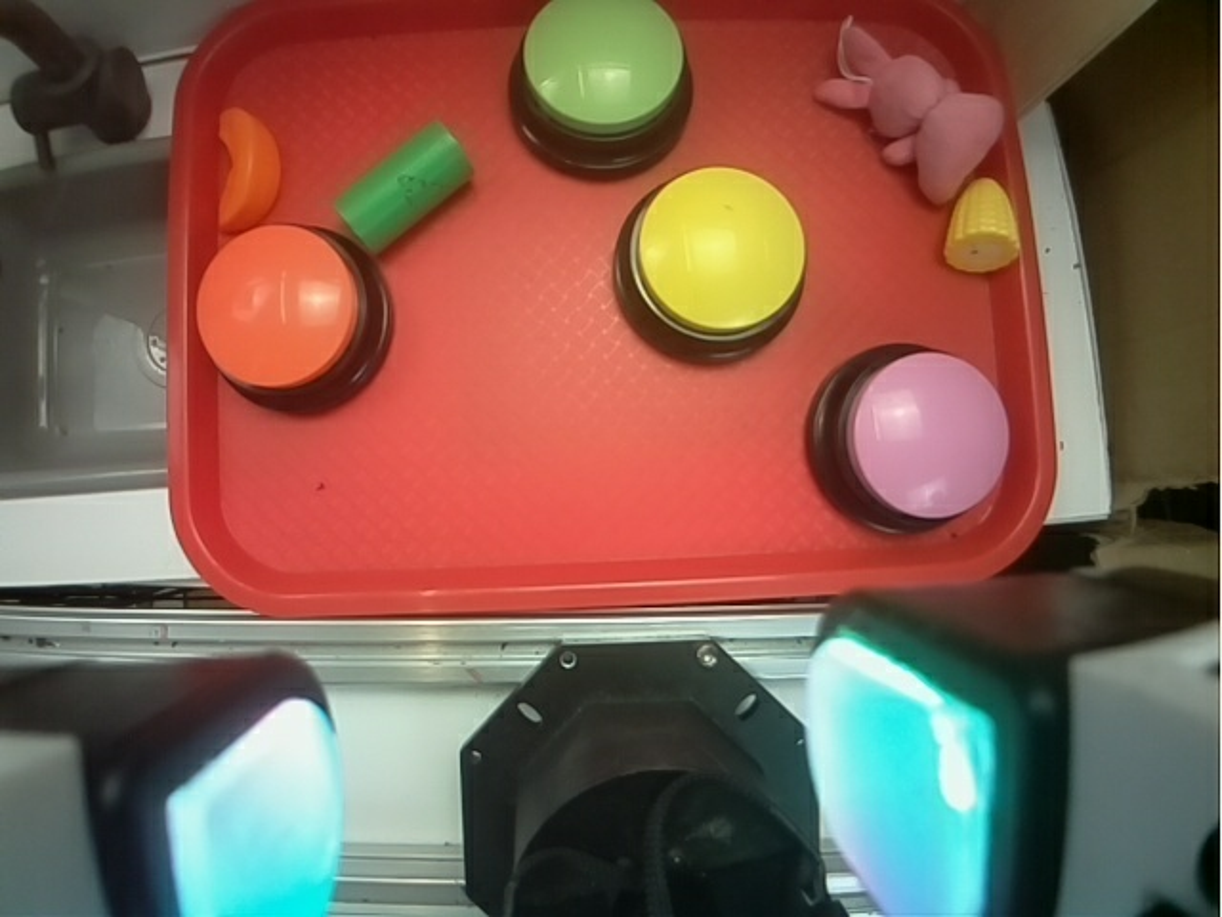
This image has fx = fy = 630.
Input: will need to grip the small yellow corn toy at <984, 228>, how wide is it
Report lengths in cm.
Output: About 3.2 cm across.
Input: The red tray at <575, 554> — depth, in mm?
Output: 295 mm.
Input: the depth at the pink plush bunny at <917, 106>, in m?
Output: Estimated at 0.283 m.
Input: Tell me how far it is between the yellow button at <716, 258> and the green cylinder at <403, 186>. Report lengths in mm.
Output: About 141 mm, straight-line.
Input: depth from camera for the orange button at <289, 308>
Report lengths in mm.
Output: Around 263 mm.
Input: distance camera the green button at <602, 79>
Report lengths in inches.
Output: About 10.6 in from the camera.
